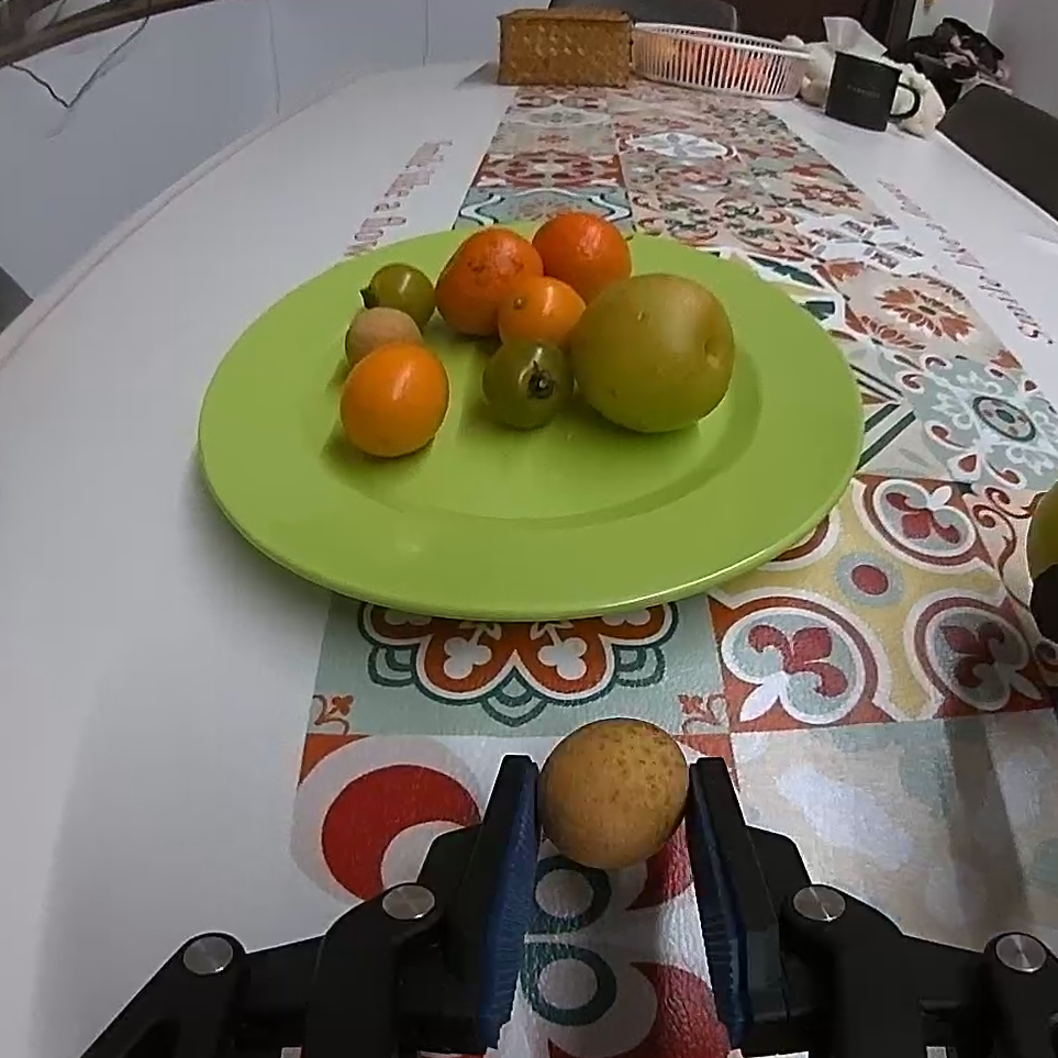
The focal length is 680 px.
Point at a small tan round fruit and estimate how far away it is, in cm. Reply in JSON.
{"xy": [612, 794], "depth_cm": 10.6}
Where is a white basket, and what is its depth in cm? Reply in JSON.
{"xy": [720, 58], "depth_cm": 63.3}
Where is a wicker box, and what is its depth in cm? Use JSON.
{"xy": [566, 47], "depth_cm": 59.4}
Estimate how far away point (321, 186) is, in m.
0.377
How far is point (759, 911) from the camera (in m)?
0.078
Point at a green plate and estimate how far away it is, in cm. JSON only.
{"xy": [511, 531], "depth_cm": 17.2}
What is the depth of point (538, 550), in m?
0.164
